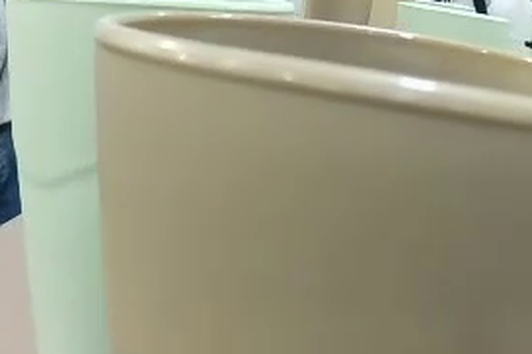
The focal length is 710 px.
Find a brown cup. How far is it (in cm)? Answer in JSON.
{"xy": [351, 0], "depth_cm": 86.1}
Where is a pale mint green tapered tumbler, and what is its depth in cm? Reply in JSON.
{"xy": [53, 20], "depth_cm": 17.6}
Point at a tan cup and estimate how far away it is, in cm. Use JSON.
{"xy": [386, 244], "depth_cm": 5.8}
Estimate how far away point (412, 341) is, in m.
0.062
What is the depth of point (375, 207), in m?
0.057
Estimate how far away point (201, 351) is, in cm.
6.9
